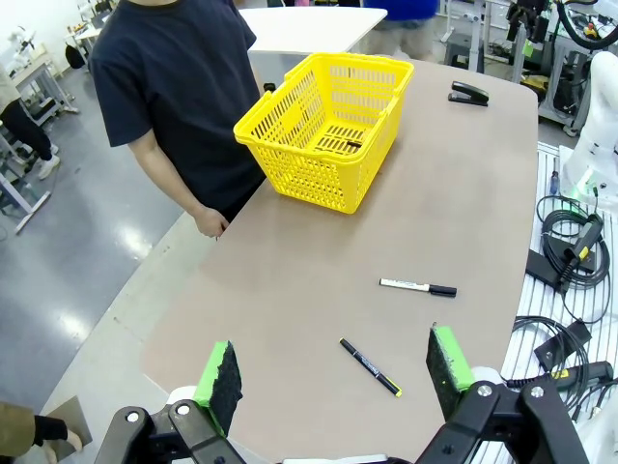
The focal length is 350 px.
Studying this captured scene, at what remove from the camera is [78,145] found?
9.700 ft

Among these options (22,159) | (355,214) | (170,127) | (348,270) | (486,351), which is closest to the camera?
(486,351)

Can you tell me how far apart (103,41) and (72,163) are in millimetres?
2868

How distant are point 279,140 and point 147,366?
535 mm

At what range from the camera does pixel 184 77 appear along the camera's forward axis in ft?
2.251

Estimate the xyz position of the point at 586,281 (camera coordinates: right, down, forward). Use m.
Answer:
(0.669, 0.111, 0.645)

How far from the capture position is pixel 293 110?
2.454 ft

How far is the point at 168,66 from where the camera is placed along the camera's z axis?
2.110 ft

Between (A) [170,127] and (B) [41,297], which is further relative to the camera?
(B) [41,297]

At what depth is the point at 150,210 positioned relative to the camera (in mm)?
2190

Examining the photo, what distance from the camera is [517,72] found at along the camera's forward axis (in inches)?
73.03

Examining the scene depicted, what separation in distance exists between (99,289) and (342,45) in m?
1.881

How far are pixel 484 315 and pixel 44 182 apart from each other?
3.665 meters

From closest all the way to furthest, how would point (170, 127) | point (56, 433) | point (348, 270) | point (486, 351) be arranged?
point (486, 351) < point (348, 270) < point (170, 127) < point (56, 433)

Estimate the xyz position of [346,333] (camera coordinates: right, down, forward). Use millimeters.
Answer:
(64, 162, 565)

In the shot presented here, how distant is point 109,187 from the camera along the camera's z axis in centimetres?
242.5

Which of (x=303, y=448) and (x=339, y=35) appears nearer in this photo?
(x=303, y=448)

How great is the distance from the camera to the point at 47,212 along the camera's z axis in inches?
95.34

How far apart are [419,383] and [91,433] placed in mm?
1679

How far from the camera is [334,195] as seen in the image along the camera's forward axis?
654 millimetres

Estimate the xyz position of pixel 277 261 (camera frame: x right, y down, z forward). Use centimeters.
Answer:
(-5.8, 5.0, 66.8)

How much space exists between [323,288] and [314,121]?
43.5 centimetres

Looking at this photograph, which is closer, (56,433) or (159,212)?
(56,433)
